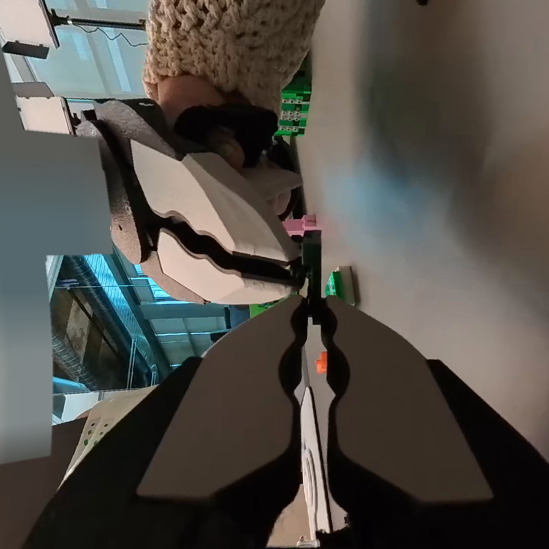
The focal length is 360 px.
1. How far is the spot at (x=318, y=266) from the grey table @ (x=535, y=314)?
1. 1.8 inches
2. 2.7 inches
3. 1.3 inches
2. 2.7 inches
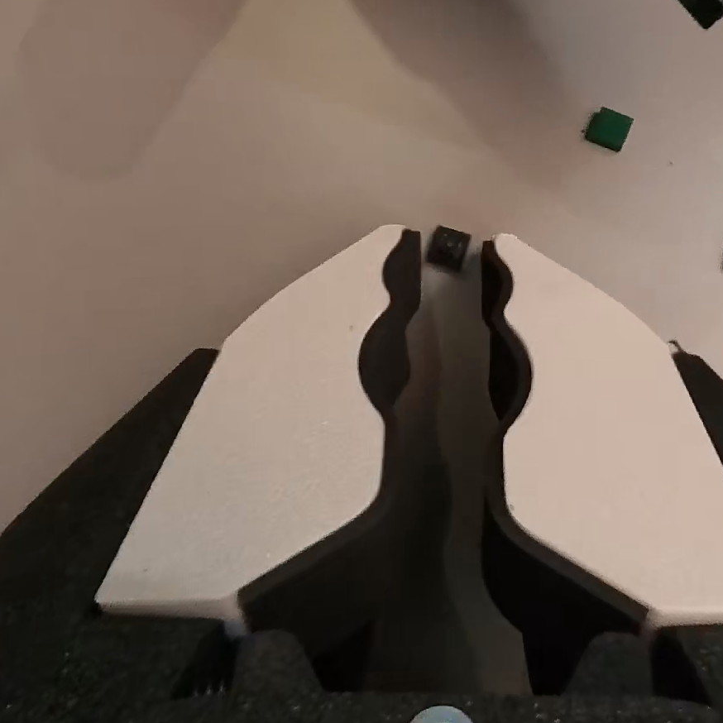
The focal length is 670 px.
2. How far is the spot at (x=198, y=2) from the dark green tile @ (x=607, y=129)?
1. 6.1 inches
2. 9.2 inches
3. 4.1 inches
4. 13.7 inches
3. 4.1 inches
